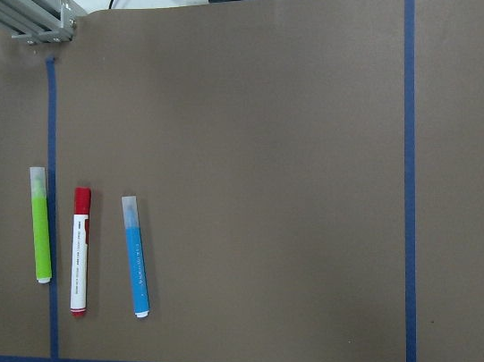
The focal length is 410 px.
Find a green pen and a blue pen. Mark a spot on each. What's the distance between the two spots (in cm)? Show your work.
Green pen: pixel (43, 272), depth ≈ 46.8 cm
Blue pen: pixel (129, 202), depth ≈ 45.6 cm
Offset in the image plane ≈ 12.9 cm
Depth offset = 46.8 - 45.6 = 1.2 cm
Straight-line distance = √(offset in the image plane² + depth offset²) = √(12.9² + 1.2²) = 13.0 cm
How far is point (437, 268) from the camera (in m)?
0.41
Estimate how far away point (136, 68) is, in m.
0.47
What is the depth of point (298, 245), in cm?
43.5
